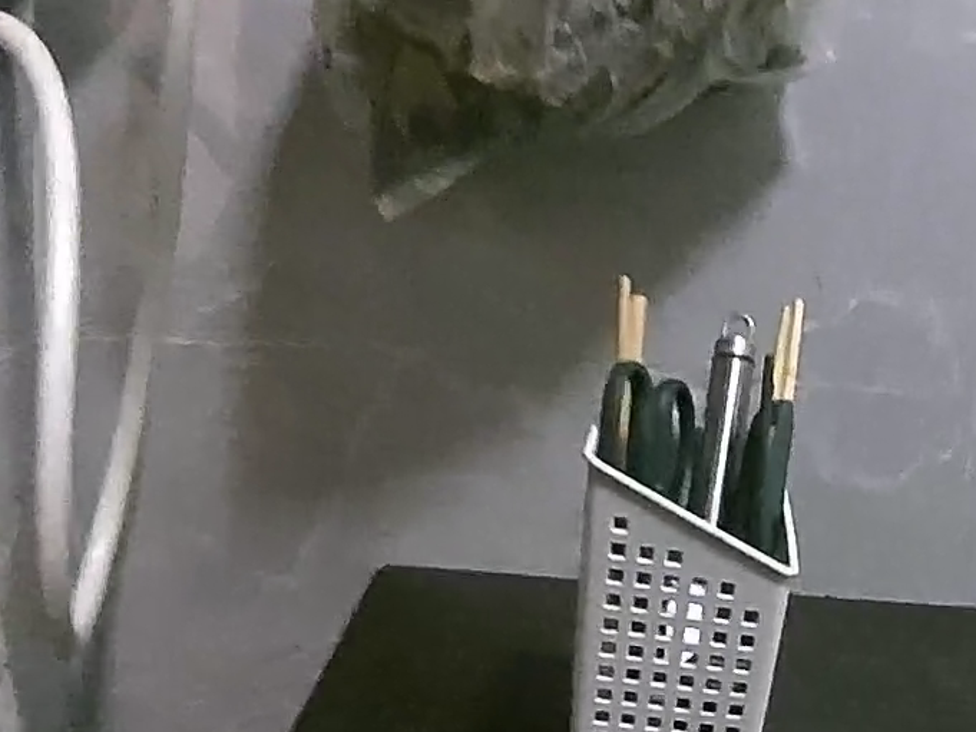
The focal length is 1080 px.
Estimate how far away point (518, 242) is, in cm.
61.9
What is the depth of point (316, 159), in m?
0.600
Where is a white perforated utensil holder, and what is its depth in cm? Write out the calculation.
Position in the image: (675, 608)
Edge pixels: (576, 648), (776, 662)
Apparent size = √((776 − 576)² + (662 − 648)²) = 200 px
Actual size ≈ 7.2 cm
Distance = focal length × actual size ÷ apparent size = 1080 × 7.2 ÷ 200 = 38.9 cm
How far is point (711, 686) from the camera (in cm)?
38.7
